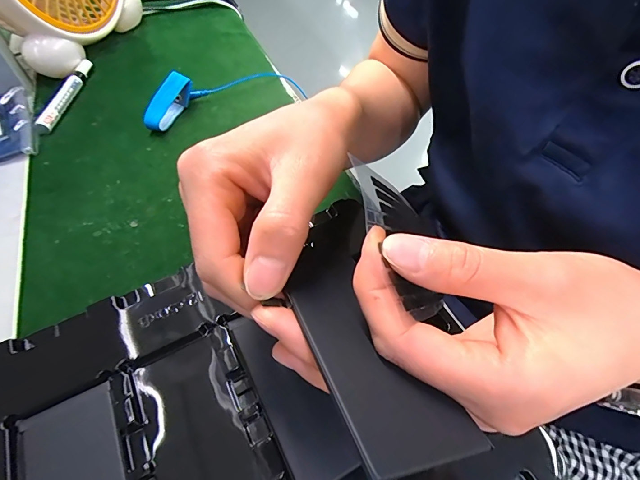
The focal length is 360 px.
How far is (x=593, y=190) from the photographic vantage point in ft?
0.617

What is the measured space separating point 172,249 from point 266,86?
0.851 feet

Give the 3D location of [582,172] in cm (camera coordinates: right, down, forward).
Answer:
(14.0, -3.6, 19.1)

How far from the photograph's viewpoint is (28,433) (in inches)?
7.81

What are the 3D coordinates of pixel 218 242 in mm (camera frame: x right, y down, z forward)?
(-40, 1, 140)

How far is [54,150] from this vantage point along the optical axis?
1.235 feet

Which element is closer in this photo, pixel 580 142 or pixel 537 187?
pixel 580 142

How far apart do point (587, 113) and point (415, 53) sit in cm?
17.0

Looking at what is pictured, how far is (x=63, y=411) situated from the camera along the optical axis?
205 millimetres

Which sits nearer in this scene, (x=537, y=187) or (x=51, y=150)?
(x=537, y=187)

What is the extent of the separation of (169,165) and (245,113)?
118 mm

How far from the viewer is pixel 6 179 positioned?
1.152 ft

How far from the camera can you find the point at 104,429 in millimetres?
205

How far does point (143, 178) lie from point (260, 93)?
0.597 ft

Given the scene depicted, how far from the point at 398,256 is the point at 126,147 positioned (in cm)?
36.1

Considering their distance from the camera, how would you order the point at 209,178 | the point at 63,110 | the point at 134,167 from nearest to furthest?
1. the point at 209,178
2. the point at 134,167
3. the point at 63,110

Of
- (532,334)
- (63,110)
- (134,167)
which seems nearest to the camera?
(532,334)

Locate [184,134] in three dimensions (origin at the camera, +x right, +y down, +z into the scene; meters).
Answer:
(-0.150, -0.116, 0.393)

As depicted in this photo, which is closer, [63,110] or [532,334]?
[532,334]

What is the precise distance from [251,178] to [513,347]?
118 mm

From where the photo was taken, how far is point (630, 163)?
0.173m

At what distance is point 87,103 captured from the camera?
0.427m

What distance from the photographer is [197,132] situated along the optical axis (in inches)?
15.69
